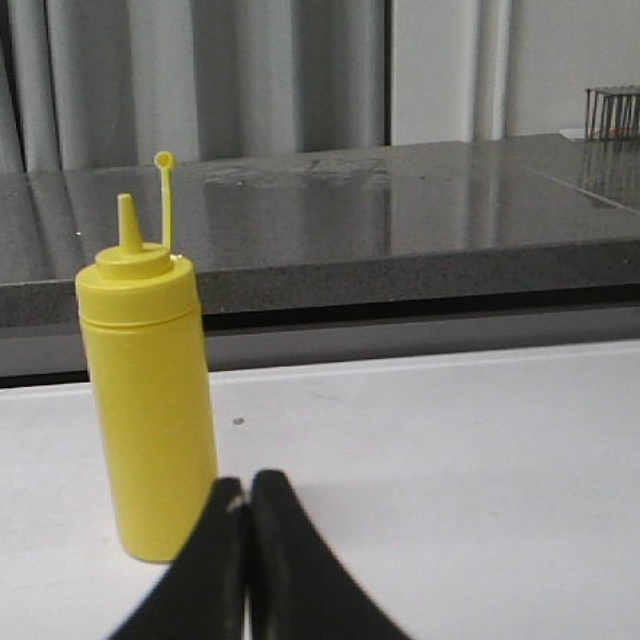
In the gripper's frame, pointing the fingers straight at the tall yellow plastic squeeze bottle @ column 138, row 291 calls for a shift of 5cm left and 3cm down.
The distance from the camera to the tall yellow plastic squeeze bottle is 33cm.
